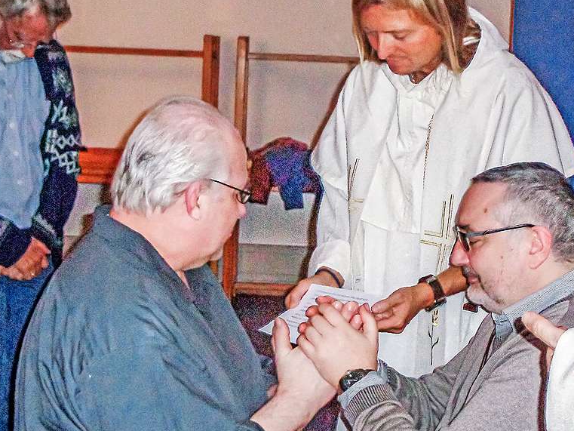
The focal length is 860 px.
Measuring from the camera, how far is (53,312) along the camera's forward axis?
1.30 m

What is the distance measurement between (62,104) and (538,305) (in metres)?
1.78

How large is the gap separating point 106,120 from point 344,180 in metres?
3.87

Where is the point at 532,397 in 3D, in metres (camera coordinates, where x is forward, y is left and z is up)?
(1.34, -0.38, -0.28)

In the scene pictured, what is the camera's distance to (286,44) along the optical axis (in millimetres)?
5651

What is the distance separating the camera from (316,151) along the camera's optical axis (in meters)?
2.27

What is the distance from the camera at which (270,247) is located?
5641 mm

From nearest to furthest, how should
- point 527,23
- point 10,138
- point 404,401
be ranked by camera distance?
point 404,401 < point 10,138 < point 527,23

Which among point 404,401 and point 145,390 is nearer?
point 145,390

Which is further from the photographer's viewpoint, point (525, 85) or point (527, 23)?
point (527, 23)

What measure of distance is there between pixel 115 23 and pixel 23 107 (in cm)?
312

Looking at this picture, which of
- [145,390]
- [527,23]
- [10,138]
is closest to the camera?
[145,390]

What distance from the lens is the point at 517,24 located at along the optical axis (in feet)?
10.5

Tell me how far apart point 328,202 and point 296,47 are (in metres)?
3.62

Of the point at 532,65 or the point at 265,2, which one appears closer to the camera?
the point at 532,65

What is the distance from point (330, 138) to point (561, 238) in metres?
0.79

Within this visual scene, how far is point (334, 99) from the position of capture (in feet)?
18.5

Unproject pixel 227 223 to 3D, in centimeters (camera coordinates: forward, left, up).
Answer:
(145, 10, -1)

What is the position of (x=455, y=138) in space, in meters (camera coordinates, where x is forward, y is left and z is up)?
(1.95, -0.38, 0.17)

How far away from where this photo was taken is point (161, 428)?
3.93ft

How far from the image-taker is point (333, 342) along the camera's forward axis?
1520 millimetres

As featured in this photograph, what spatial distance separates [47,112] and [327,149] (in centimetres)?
103

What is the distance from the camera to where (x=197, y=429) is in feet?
4.01
